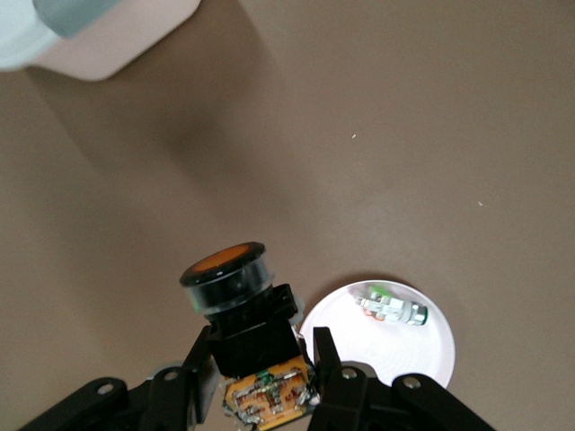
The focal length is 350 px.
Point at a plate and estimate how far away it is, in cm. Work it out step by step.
Location: (398, 349)
Endpoints: (314, 307), (455, 354)
Span in pixels = √((455 - 314)² + (354 - 307)²) = 149 px
Actual span ≈ 17.2 cm
Distance from the camera = focal length × actual span / span in pixels = 350 × 17.2 / 149 = 40.4 cm
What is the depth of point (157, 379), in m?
0.114
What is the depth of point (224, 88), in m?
0.406
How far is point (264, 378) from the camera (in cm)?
12.9
